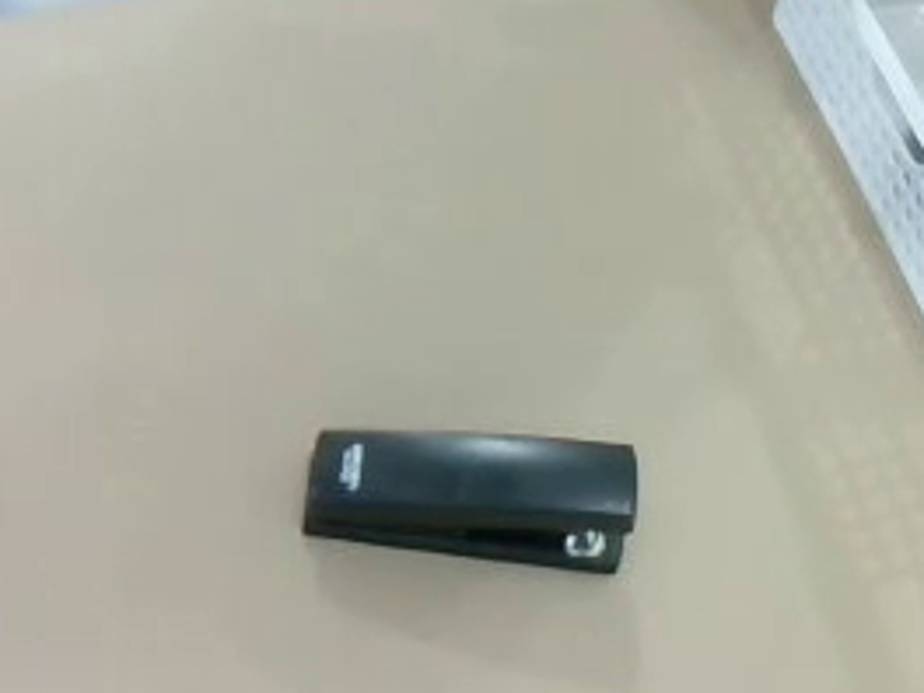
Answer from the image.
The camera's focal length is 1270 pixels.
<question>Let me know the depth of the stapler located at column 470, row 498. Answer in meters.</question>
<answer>approximately 0.427 meters</answer>
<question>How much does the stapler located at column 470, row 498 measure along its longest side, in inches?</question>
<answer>approximately 4.4 inches</answer>
